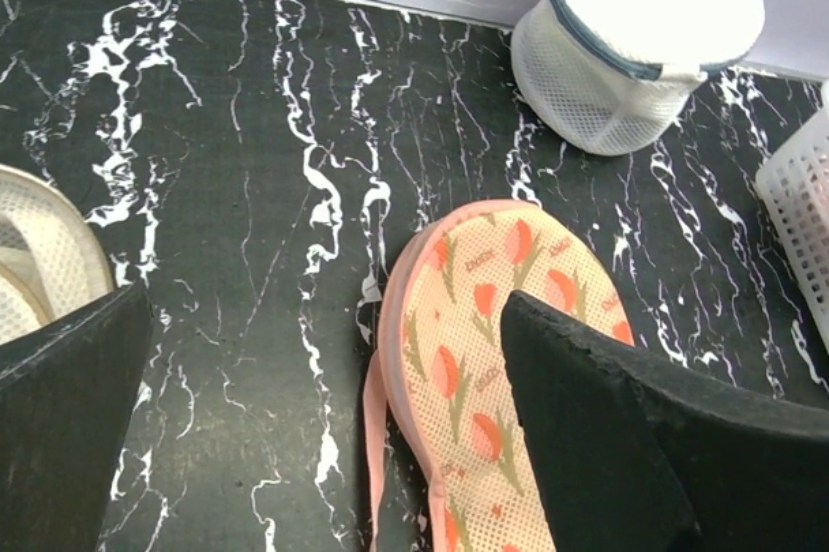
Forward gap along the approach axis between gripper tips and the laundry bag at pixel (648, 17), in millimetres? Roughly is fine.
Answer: Approx. 304 millimeters.
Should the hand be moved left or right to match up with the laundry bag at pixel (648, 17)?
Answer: Right.
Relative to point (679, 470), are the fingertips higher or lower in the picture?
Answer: Higher.
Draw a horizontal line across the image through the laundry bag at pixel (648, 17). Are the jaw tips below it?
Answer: Yes.
